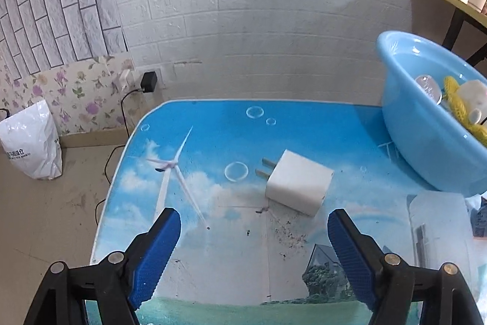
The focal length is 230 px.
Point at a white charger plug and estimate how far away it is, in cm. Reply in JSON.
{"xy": [300, 183], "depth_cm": 16.7}
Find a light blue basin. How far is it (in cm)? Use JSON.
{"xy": [433, 140], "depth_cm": 14.9}
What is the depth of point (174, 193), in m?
0.188
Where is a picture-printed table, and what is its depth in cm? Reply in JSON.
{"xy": [237, 277], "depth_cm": 14.4}
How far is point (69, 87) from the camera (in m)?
0.648
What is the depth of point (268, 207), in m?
0.181
